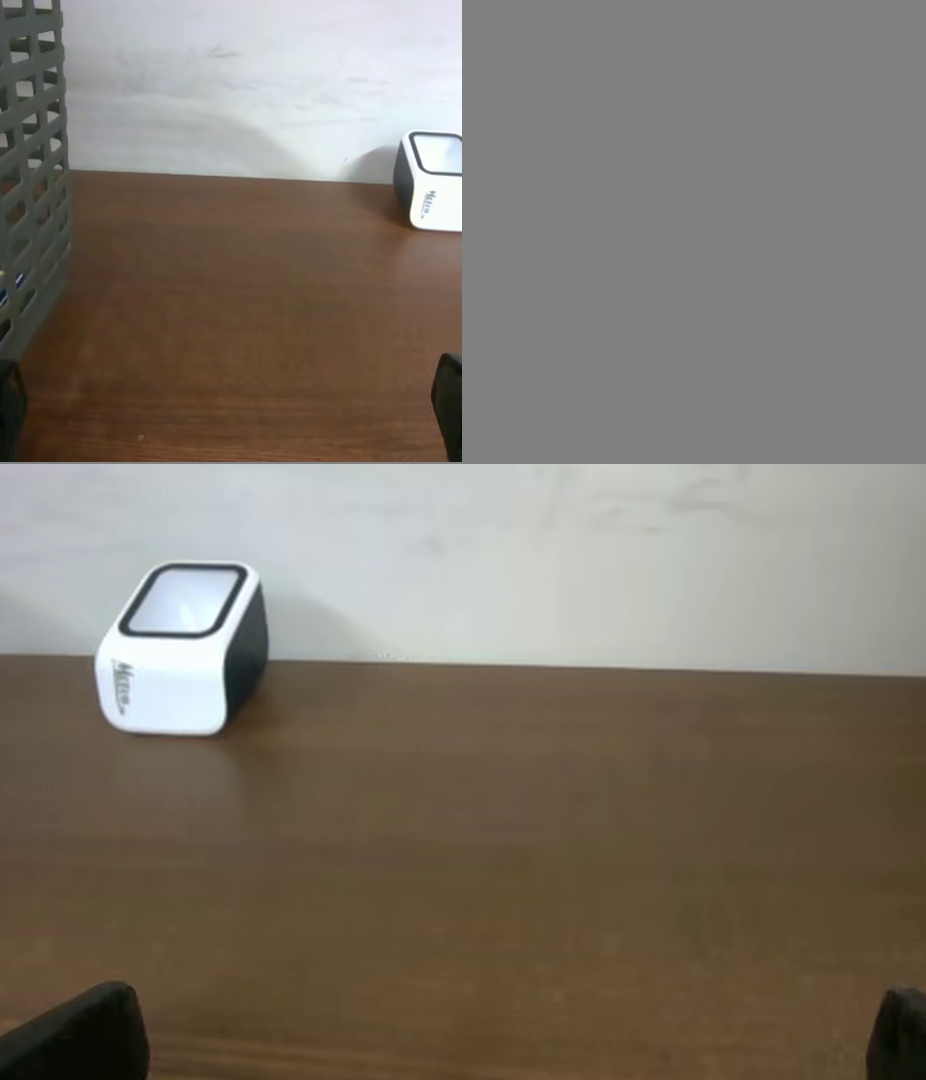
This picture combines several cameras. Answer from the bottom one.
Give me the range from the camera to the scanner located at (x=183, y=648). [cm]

49.7 cm

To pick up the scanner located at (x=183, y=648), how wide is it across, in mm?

120 mm

